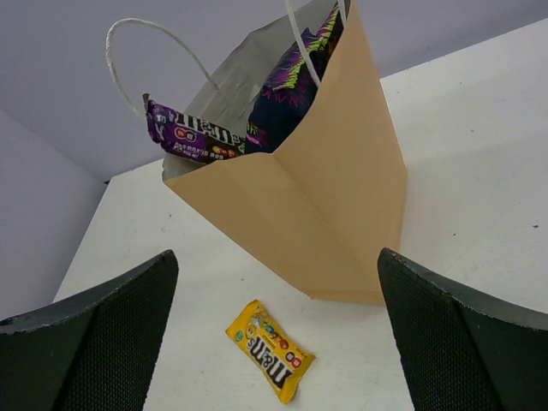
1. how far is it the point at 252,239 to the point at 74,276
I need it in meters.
I'd say 0.652 m.
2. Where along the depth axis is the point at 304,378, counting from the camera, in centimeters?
The point at 304,378 sits about 40.0 cm away.
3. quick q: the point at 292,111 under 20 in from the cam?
Yes
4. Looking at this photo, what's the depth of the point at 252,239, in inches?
Estimated at 12.8 in.
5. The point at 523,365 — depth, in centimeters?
I'd say 6.2 cm.
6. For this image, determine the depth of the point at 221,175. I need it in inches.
The depth is 9.9 in.
